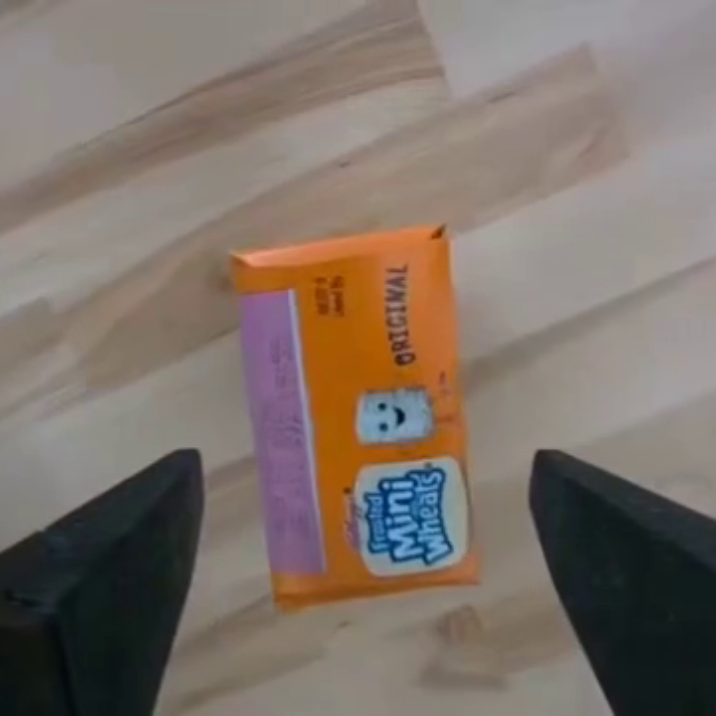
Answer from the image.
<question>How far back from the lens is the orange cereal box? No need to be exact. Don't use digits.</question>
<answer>Five inches</answer>
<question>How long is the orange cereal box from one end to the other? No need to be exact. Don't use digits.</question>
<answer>Three inches</answer>
